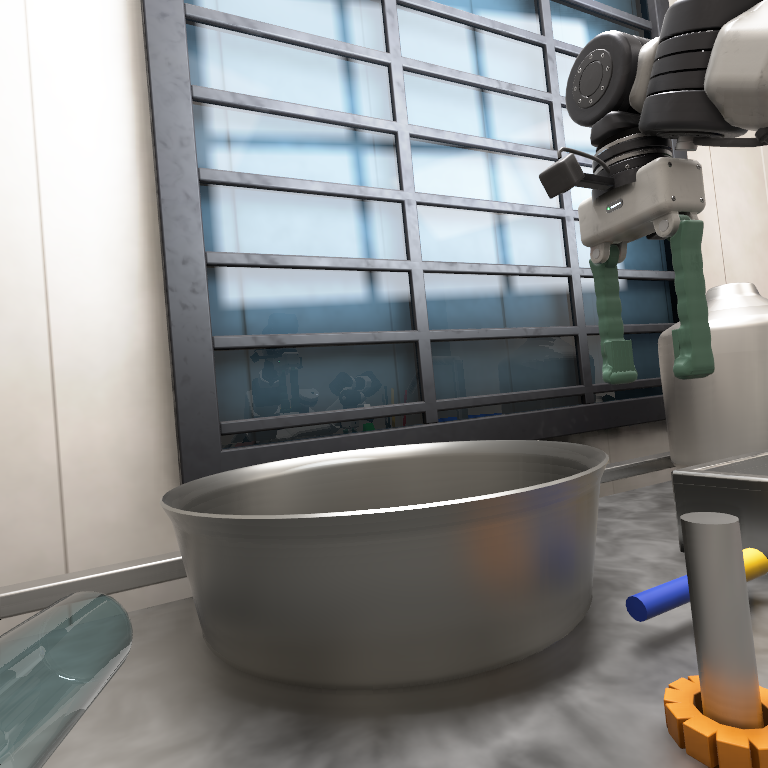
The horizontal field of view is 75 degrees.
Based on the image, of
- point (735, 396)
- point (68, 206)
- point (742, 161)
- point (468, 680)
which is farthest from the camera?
point (742, 161)

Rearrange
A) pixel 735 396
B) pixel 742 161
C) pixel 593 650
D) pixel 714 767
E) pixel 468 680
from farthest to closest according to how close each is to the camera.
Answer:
pixel 742 161 > pixel 735 396 > pixel 593 650 > pixel 468 680 > pixel 714 767

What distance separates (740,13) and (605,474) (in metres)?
0.84

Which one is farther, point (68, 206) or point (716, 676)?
point (68, 206)

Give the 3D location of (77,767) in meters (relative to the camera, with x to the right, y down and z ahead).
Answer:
(-0.200, 0.251, 0.327)

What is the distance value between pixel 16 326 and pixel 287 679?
26.92 inches

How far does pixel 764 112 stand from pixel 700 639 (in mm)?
338

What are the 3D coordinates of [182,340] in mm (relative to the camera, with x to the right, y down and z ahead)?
(-325, -70, 808)

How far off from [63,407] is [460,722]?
734mm

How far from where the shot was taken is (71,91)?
81.9 centimetres

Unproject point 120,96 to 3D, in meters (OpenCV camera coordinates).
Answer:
(-0.447, -0.488, 0.850)

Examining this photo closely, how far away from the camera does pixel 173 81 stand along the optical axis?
0.83m

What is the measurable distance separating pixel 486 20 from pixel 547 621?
128.4 cm

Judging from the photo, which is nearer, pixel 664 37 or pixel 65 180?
pixel 664 37

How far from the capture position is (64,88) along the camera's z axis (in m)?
0.81

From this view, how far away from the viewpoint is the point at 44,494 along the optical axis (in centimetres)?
76.2

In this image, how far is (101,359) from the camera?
0.81 meters

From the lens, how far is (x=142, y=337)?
83.7cm

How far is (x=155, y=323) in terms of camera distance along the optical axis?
848 millimetres

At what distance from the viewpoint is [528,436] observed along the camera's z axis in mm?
1106

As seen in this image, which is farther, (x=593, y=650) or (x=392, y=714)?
(x=593, y=650)

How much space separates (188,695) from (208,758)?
0.289ft

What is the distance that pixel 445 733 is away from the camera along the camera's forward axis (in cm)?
32.6
